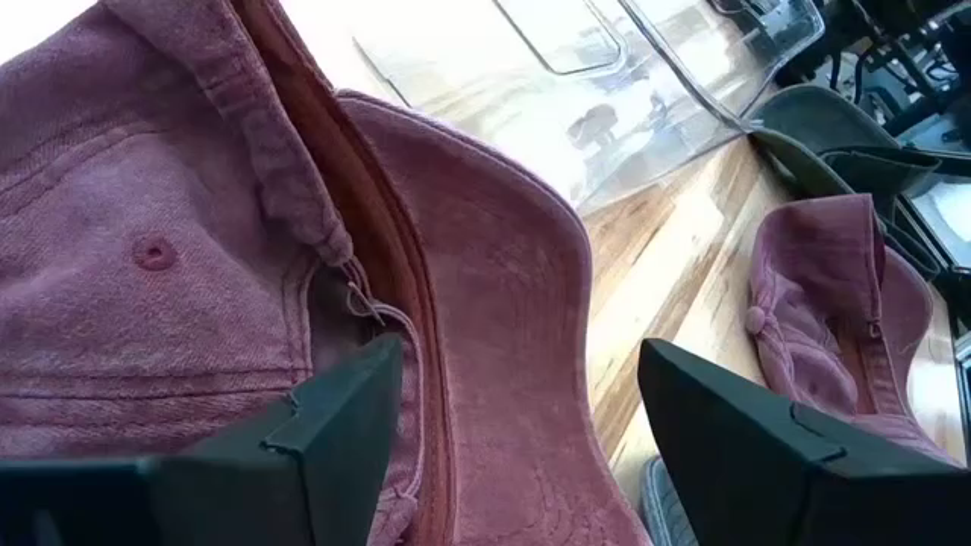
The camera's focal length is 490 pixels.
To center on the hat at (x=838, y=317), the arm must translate right.
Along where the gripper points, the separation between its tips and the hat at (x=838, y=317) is 24.1 centimeters.
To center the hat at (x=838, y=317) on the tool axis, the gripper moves 25.3 centimeters to the right and 9.9 centimeters down.
